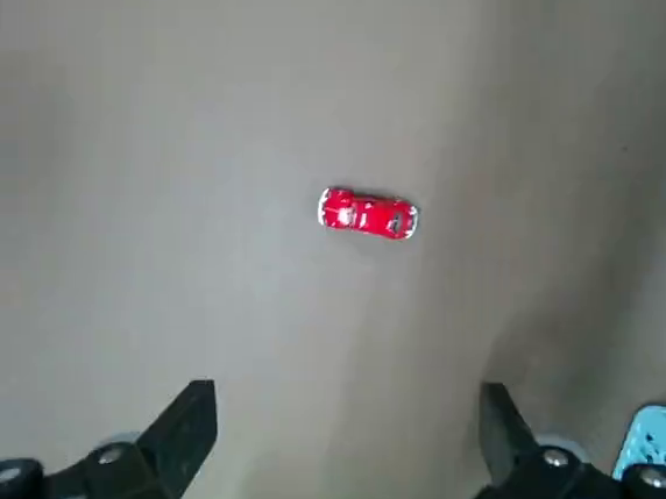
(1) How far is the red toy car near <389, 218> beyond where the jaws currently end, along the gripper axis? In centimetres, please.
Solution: Roughly 37.5 centimetres ahead of the tips.
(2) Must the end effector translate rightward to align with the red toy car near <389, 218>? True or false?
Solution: true
